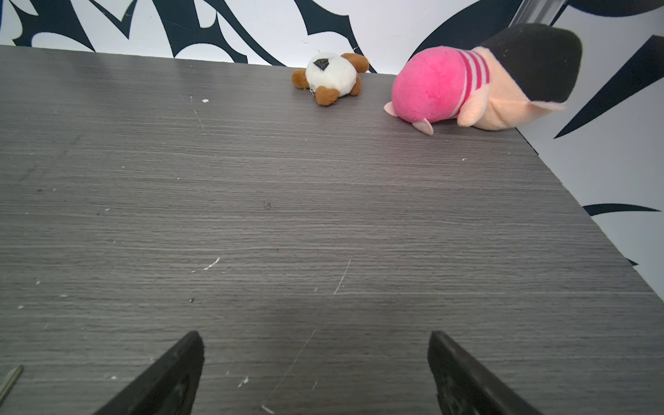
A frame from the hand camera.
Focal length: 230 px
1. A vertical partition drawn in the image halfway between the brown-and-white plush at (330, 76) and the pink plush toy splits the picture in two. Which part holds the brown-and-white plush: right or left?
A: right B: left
B
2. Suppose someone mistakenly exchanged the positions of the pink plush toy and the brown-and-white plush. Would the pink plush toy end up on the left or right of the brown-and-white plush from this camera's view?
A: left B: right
A
